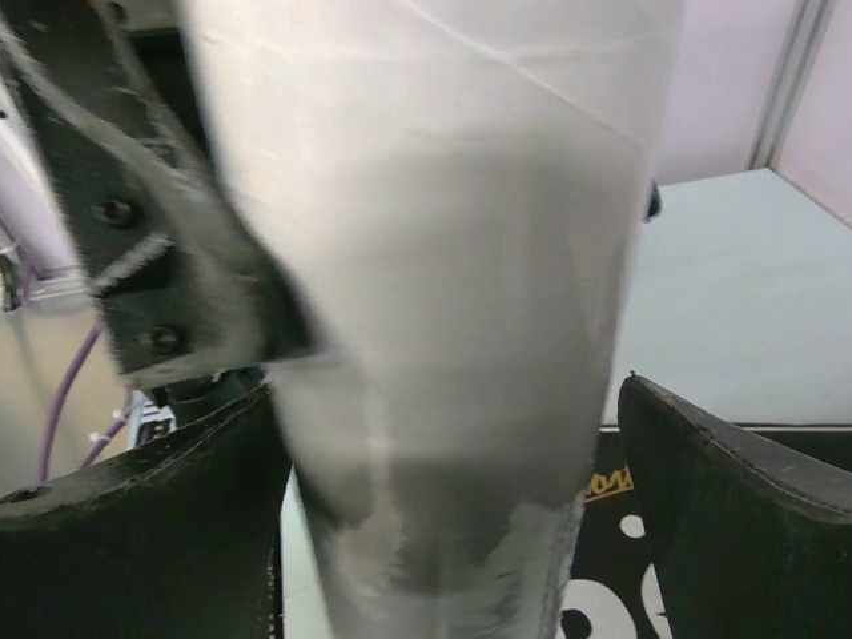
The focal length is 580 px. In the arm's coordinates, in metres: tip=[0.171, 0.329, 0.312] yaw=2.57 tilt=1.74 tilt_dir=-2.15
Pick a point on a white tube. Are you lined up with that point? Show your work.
White tube: at (434, 127)
Going straight down, the gripper lands: below the picture
Gap right in the picture: about 0.003 m
Gap up in the picture: about -0.045 m (measured parallel to the ground, though from here the point appears above the landing spot)
Picture right, in the arm's axes = (cos(yaw), sin(yaw)) = (cos(2.57), sin(2.57)) = (-0.841, 0.541)
Picture up, in the arm's axes = (-sin(yaw), cos(yaw)) = (-0.541, -0.841)
Move = gap right * picture right + gap up * picture up = 0.003 * (-0.841, 0.541) + (-0.045) * (-0.541, -0.841) = (0.022, 0.039) m
New position = tip + move = (0.171, 0.329) + (0.022, 0.039) = (0.193, 0.368) m
Length of the move = sqrt(0.022^2 + 0.039^2) = 0.045 m
Lined up (within 0.02 m)? 0.045 >= 0.02, so no
